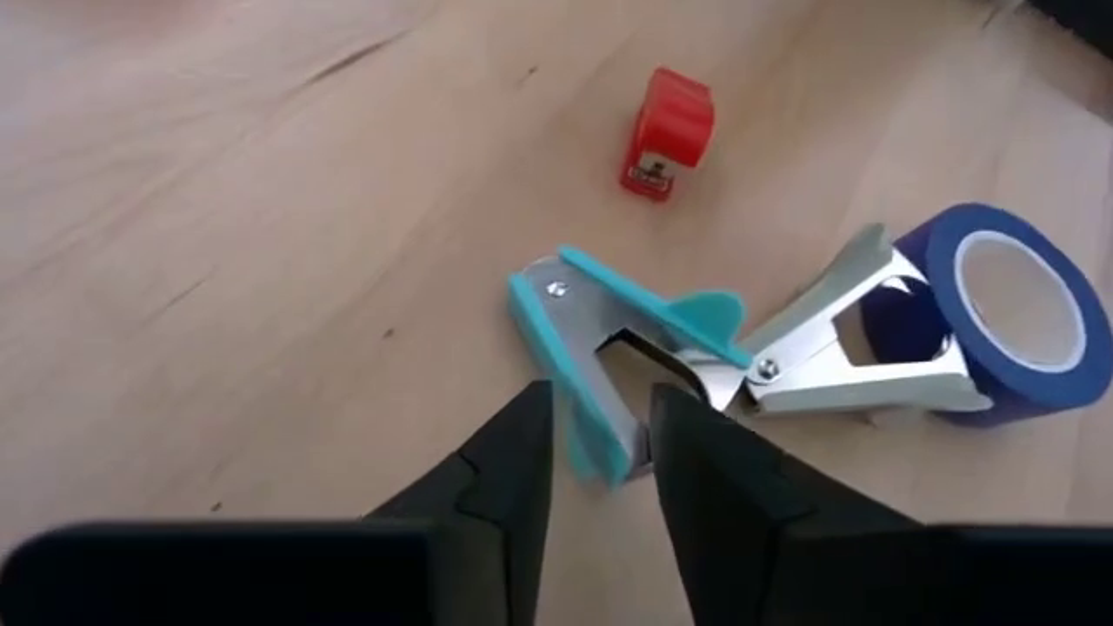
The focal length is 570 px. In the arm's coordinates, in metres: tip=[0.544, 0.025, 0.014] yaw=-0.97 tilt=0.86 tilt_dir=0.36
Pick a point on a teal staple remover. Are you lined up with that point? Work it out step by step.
Teal staple remover: pixel (592, 426)
Going straight down, the gripper lands at: (601, 412)
Gap right in the image ≈ 0.000 m
Gap up in the image ≈ -0.002 m
Image right, in the arm's axes = (cos(yaw), sin(yaw)) = (cos(-0.97), sin(-0.97)) = (0.565, -0.825)
Image up, in the arm's axes = (-sin(yaw), cos(yaw)) = (0.825, 0.565)
Move = gap right × image right + gap up × image up = 0.000 × (0.565, -0.825) + (-0.002) × (0.825, 0.565) = (-0.002, -0.001) m
Target = tip + move = (0.544, 0.025) + (-0.002, -0.001) = (0.542, 0.024) m
Distance to move = √((-0.002)² + (-0.001)²) = 0.002 m
Lined up (within 0.02 m)? 0.002 < 0.02, so yes
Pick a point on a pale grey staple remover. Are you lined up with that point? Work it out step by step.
Pale grey staple remover: pixel (833, 350)
Going straight down, the gripper lands at: (601, 412)
Gap right in the image ≈ 0.062 m
Gap up in the image ≈ 0.022 m
Image right, in the arm's axes = (cos(yaw), sin(yaw)) = (cos(-0.97), sin(-0.97)) = (0.565, -0.825)
Image up, in the arm's axes = (-sin(yaw), cos(yaw)) = (0.825, 0.565)
Move = gap right × image right + gap up × image up = 0.062 × (0.565, -0.825) + 0.022 × (0.825, 0.565) = (0.053, -0.039) m
Target = tip + move = (0.544, 0.025) + (0.053, -0.039) = (0.597, -0.014) m
Distance to move = √(0.053² + (-0.039)²) = 0.066 m
Lined up (within 0.02 m)? 0.066 ≥ 0.02, so no
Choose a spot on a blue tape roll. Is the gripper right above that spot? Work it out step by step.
Blue tape roll: pixel (1007, 327)
Going straight down, the gripper lands at: (601, 412)
Gap right in the image ≈ 0.116 m
Gap up in the image ≈ 0.032 m
Image right, in the arm's axes = (cos(yaw), sin(yaw)) = (cos(-0.97), sin(-0.97)) = (0.565, -0.825)
Image up, in the arm's axes = (-sin(yaw), cos(yaw)) = (0.825, 0.565)
Move = gap right × image right + gap up × image up = 0.116 × (0.565, -0.825) + 0.032 × (0.825, 0.565) = (0.092, -0.078) m
Target = tip + move = (0.544, 0.025) + (0.092, -0.078) = (0.636, -0.053) m
Distance to move = √(0.092² + (-0.078)²) = 0.121 m
Lined up (within 0.02 m)? 0.121 ≥ 0.02, so no
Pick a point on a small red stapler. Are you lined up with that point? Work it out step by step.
Small red stapler: pixel (665, 126)
Going straight down, the gripper lands at: (601, 412)
Gap right in the image ≈ 0.020 m
Gap up in the image ≈ 0.079 m
Image right, in the arm's axes = (cos(yaw), sin(yaw)) = (cos(-0.97), sin(-0.97)) = (0.565, -0.825)
Image up, in the arm's axes = (-sin(yaw), cos(yaw)) = (0.825, 0.565)
Move = gap right × image right + gap up × image up = 0.020 × (0.565, -0.825) + 0.079 × (0.825, 0.565) = (0.076, 0.028) m
Target = tip + move = (0.544, 0.025) + (0.076, 0.028) = (0.620, 0.053) m
Distance to move = √(0.076² + 0.028²) = 0.081 m
Lined up (within 0.02 m)? 0.081 ≥ 0.02, so no
